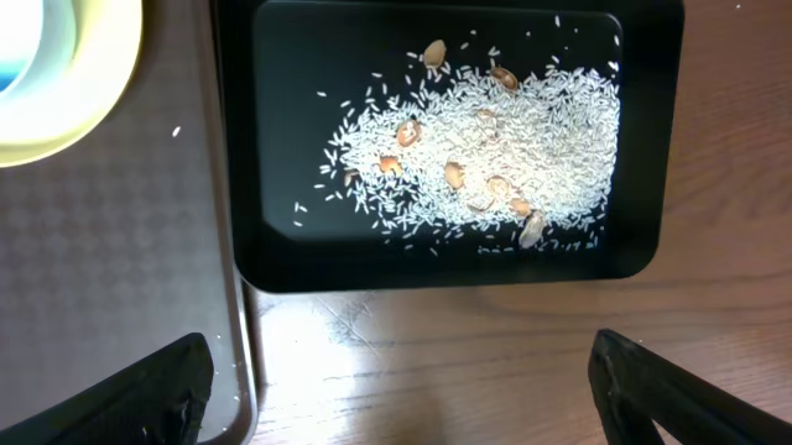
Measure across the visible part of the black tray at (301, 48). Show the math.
Physical size ≈ 27.6 cm
Edges: (228, 145), (667, 145)
Size in pixels = 667 - 228 = 439 px
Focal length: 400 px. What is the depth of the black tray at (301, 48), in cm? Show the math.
Distance = focal length · physical size / size in pixels = 400 · 27.6 / 439 = 25.1 cm
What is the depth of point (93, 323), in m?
0.267
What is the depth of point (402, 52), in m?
0.262
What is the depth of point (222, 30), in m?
0.230
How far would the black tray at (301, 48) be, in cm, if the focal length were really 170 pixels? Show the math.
Distance = focal length · physical size / size in pixels = 170 · 27.6 / 439 = 10.7 cm
